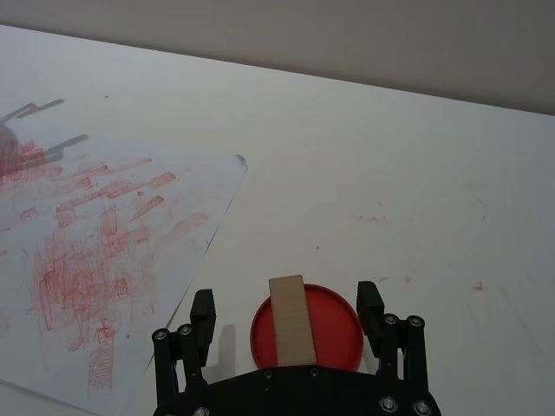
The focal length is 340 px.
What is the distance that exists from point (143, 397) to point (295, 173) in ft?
0.633

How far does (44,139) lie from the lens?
332mm

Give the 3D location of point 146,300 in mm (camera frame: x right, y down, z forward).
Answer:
(-86, 60, 222)

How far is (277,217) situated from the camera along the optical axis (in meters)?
0.263

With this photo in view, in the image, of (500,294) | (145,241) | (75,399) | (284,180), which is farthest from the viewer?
(284,180)

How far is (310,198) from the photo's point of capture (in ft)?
0.903

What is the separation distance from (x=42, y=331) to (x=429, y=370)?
233 mm

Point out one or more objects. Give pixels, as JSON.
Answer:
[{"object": "stamp", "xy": [290, 320]}]

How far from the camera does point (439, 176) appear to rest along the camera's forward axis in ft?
0.917

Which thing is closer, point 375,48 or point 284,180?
point 284,180

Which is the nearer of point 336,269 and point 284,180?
point 336,269

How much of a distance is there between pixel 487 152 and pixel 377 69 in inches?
5.62

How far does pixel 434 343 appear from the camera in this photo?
19.8cm

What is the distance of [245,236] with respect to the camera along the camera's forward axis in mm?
254

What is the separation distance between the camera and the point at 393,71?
354 mm

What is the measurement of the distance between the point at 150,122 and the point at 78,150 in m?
0.072

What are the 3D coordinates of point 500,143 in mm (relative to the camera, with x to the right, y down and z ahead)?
(195, -57, 294)

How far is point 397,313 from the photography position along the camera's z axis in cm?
21.1
